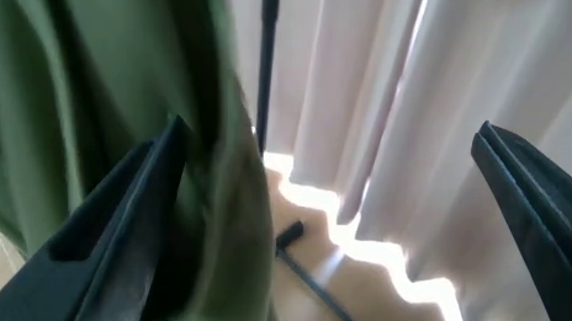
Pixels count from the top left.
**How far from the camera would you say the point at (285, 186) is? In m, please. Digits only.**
1.191

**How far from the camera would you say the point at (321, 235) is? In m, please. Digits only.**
1.101

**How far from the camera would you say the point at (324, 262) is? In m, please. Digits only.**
1.053

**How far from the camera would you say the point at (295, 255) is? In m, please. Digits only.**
1.069

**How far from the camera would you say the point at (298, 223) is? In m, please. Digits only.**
1.120

